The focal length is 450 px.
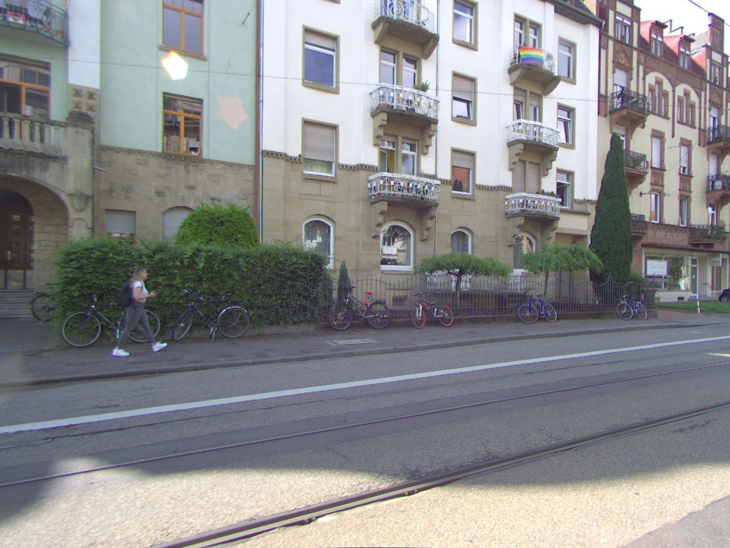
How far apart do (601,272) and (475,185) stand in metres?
6.99

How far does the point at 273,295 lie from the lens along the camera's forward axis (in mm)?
10991

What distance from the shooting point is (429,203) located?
1913 centimetres

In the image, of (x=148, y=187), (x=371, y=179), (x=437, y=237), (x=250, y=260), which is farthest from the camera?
(x=437, y=237)

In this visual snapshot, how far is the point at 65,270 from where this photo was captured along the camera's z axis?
905 centimetres

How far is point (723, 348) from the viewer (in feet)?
31.6

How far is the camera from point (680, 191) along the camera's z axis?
30873 mm

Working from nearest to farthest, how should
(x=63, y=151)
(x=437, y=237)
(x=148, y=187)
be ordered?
1. (x=63, y=151)
2. (x=148, y=187)
3. (x=437, y=237)

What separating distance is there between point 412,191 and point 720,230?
2761 cm

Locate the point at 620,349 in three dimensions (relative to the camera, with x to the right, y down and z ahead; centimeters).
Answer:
(548, 154, 945)

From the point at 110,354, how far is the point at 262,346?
2.64 metres

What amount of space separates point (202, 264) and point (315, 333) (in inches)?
119

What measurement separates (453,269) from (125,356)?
13437mm

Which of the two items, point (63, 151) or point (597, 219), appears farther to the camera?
point (597, 219)

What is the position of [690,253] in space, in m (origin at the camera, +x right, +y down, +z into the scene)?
(24.25, -1.46, 32.71)

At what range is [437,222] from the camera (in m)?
20.9

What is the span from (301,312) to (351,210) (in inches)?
316

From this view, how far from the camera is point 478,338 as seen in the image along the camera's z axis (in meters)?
10.9

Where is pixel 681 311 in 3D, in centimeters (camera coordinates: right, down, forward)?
(1445, 165, 2001)

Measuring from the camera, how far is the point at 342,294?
38.7ft

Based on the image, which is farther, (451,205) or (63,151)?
(451,205)

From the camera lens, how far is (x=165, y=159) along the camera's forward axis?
15.4 meters
